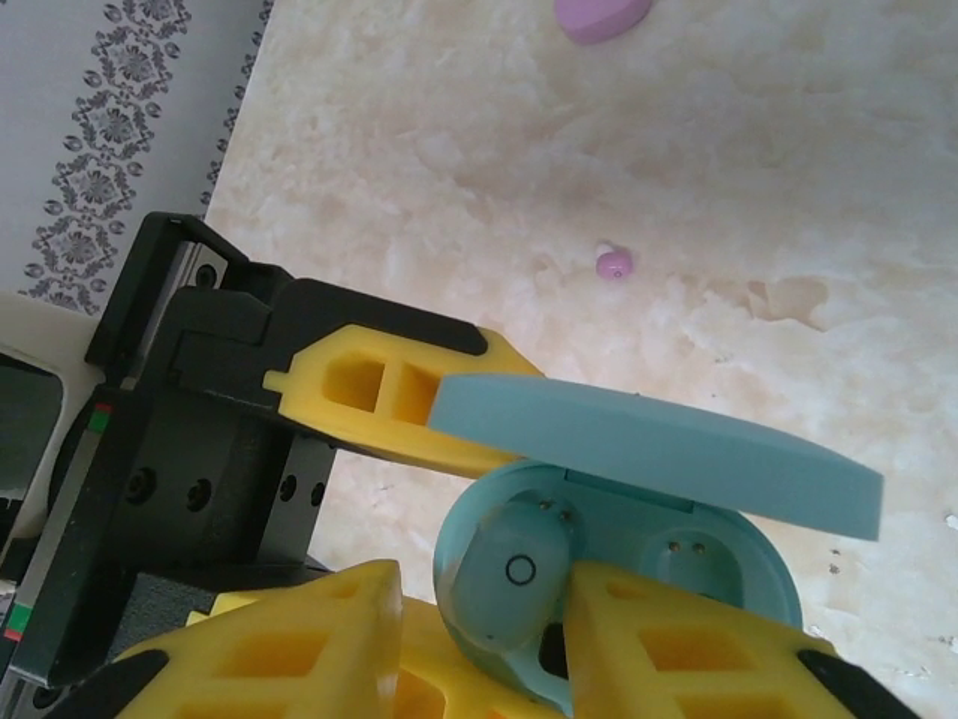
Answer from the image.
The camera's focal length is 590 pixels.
> Suppose the camera faces due south. Is the pale blue earbud at [517, 562] on the west or east side of the empty socket at [692, 554]?
East.
> If the empty socket at [692, 554] were dragged vertically to the bottom of the photo, would the bottom-right quarter contain it?
Yes.
